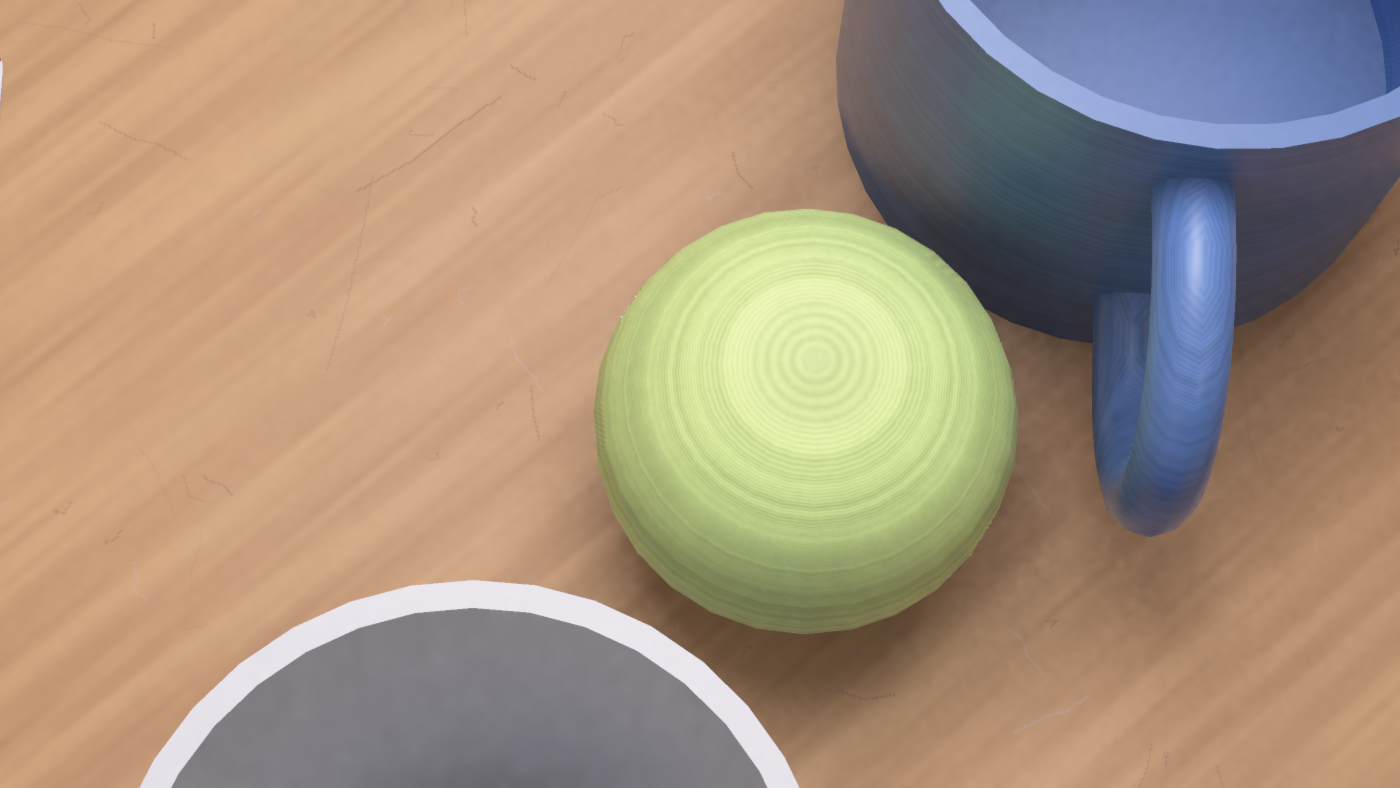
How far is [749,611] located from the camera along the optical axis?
0.319 metres

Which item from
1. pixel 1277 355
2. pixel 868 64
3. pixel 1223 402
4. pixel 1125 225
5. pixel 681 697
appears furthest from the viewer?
pixel 1277 355

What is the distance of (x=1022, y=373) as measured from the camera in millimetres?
361

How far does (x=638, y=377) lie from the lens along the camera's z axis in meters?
0.314

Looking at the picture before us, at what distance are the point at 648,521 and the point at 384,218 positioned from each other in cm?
7.6

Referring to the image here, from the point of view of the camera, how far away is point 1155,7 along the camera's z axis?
0.373m

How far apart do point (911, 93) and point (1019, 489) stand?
63 mm

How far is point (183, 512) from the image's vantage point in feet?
1.163

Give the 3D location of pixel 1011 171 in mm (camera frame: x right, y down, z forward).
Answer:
(38, -27, 316)

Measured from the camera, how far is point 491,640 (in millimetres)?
281

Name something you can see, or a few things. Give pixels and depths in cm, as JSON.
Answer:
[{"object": "ball", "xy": [805, 421], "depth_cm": 30.3}]

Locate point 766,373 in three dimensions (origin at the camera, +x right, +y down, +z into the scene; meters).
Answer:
(0.008, -0.002, 0.305)

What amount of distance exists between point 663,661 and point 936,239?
0.103 m

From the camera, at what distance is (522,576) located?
352 mm

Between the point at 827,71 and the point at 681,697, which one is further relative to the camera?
the point at 827,71

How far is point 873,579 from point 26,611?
120mm

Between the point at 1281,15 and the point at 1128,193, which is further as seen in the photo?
the point at 1281,15

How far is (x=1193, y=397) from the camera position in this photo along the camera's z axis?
295 mm
